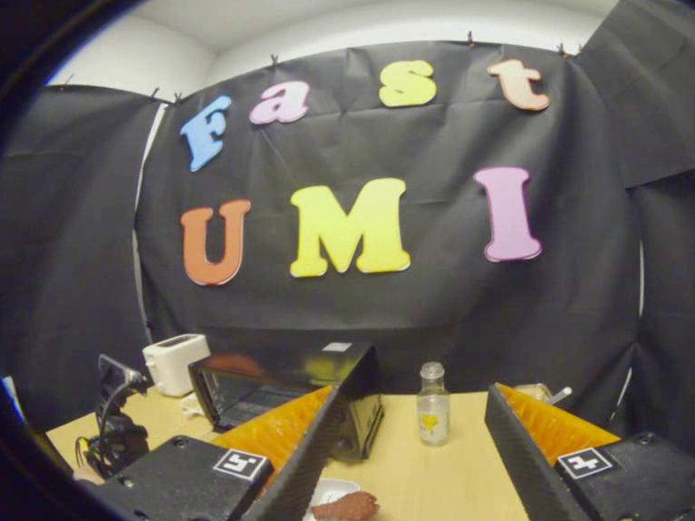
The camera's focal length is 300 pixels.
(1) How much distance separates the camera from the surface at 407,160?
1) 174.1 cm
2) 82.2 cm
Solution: 2)
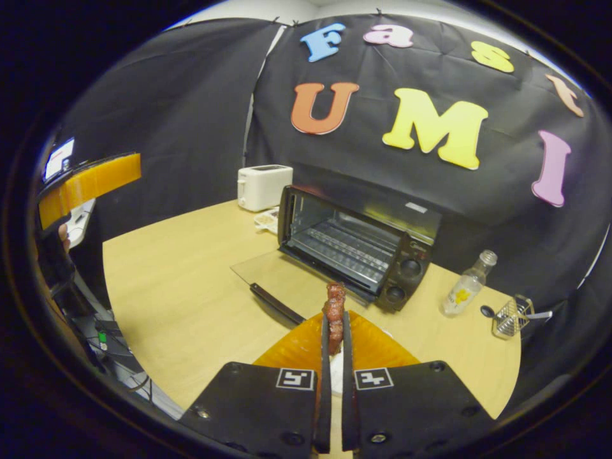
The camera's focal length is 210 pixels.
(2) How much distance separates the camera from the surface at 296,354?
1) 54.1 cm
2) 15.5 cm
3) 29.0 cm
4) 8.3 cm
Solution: 4)
